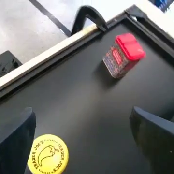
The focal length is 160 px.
> I need the approach-axis distance from the fingertips to the yellow lid at 50,153.
a. 4.3 cm
b. 8.2 cm
a.
> how much do we shift the wrist sideways to center the fingers on the yellow lid at 50,153
a. left by 3.0 cm
b. right by 3.0 cm
a.
> How much higher or lower than the tool line is the yellow lid at 50,153, as seen by the wrist camera?
a. down by 7.3 cm
b. up by 7.3 cm
a.
